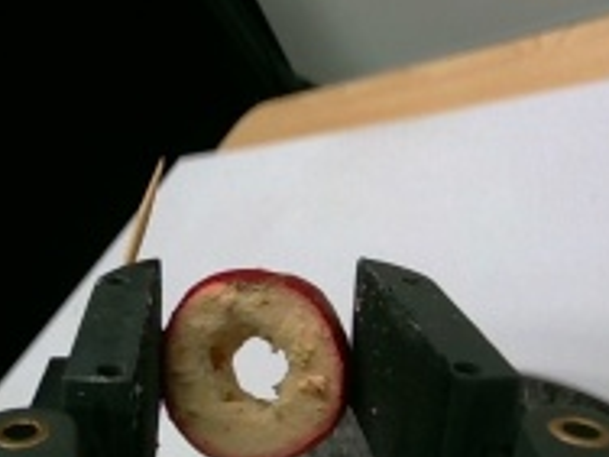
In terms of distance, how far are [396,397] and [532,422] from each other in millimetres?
19

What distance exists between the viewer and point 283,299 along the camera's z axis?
3.33 inches

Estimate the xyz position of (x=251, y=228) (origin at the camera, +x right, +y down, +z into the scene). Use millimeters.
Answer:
(-38, 0, 481)

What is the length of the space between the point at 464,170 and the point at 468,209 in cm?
3.5

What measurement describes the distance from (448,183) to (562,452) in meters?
0.333

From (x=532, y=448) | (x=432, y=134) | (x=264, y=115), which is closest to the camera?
(x=532, y=448)

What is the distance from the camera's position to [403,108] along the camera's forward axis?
51.5cm

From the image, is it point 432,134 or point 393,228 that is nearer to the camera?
point 393,228

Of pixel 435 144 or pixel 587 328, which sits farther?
pixel 435 144

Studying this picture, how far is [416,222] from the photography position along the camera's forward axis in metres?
0.383

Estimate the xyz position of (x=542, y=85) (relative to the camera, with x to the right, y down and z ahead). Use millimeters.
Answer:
(133, -80, 432)

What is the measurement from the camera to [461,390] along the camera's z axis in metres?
0.073

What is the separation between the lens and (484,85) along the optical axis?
18.68 inches

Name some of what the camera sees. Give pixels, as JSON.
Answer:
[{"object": "cored slice", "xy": [254, 371]}]

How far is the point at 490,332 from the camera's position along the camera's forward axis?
298mm

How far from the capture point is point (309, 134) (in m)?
0.569

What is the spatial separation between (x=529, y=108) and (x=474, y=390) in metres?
0.353

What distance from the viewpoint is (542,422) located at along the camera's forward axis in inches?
2.81
